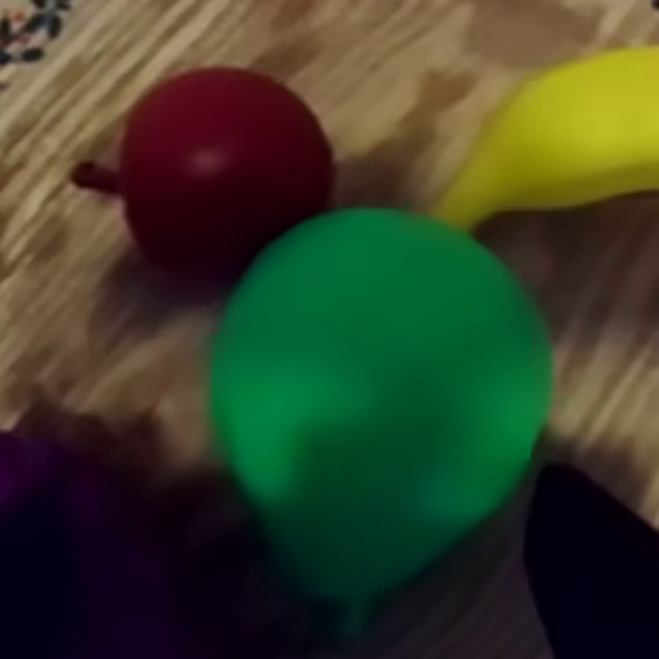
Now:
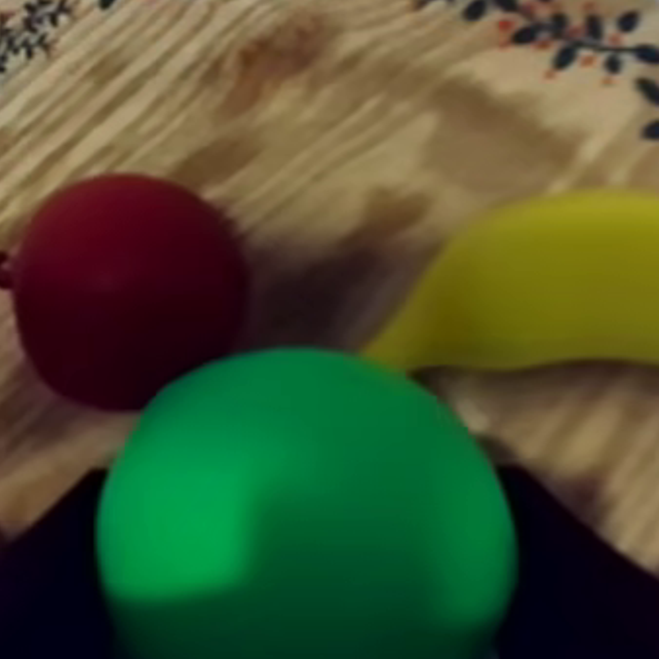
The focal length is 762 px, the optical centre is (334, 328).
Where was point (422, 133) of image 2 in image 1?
[460, 22]
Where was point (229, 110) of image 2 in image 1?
[284, 19]
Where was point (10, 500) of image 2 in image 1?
[115, 395]
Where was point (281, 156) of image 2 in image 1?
[338, 54]
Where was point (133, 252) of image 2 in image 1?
[230, 126]
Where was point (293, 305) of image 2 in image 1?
[366, 179]
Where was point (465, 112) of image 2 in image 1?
[496, 0]
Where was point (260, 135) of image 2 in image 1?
[316, 38]
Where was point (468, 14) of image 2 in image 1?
out of view
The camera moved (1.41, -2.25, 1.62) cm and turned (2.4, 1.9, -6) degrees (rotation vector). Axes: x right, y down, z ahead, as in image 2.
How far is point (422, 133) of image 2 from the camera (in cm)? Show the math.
Same point in image 1: (460, 22)
Lens distortion: too large to triangulate
Depth by eye ~ 17.0 cm
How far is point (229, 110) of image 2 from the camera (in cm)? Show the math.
Same point in image 1: (284, 19)
Lens distortion: too large to triangulate
Depth by eye ~ 17.5 cm
